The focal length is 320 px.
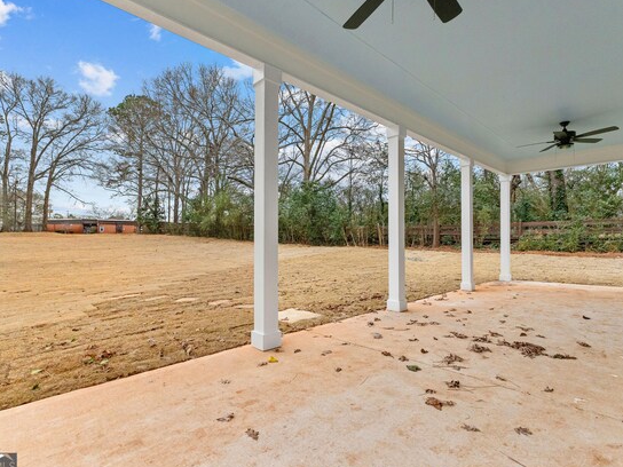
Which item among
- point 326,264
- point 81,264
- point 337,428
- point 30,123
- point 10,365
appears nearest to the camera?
point 337,428

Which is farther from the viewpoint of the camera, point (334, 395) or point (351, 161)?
point (351, 161)

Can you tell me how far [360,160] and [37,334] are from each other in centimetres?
967

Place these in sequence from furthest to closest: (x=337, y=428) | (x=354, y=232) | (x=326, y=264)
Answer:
(x=354, y=232) > (x=326, y=264) > (x=337, y=428)

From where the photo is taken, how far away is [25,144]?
322 centimetres

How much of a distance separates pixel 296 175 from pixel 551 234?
25.8ft

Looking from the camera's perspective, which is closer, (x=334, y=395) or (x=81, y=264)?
(x=334, y=395)

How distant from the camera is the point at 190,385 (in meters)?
1.85

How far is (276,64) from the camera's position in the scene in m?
2.47

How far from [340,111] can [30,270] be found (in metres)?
9.71

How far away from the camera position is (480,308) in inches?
155

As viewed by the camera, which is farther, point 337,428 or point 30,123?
point 30,123

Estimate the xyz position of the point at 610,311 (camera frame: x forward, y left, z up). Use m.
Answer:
(3.74, -3.51, -0.92)

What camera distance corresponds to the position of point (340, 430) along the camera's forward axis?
140 cm

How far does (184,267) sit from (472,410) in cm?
584

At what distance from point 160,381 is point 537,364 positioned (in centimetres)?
247

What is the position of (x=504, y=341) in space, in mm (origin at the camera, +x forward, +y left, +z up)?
(2663, -1609, -901)

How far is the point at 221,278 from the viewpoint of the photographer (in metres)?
5.90

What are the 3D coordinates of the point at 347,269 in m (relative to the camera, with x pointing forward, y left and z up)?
(7.35, -0.83, -0.83)

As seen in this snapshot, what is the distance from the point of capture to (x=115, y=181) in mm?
4499

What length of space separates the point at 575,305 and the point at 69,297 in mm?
6462

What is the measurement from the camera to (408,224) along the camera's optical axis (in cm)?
1046

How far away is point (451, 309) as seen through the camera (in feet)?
12.7
